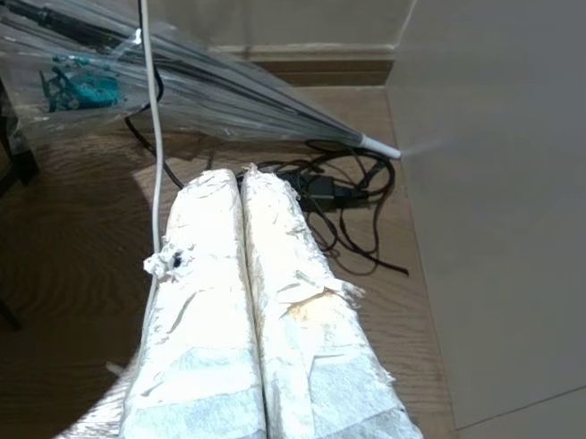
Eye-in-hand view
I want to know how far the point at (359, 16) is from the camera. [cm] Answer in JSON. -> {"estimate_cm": 77.6}
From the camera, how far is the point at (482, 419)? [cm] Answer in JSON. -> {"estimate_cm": 61.4}
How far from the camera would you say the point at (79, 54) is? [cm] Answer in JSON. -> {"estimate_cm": 67.6}
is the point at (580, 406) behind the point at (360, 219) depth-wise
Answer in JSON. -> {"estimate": false}
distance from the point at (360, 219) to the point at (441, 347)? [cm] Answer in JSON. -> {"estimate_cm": 18.3}
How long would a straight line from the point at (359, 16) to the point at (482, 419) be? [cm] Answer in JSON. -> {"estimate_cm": 50.3}
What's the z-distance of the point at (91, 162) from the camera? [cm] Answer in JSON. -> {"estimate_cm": 77.2}
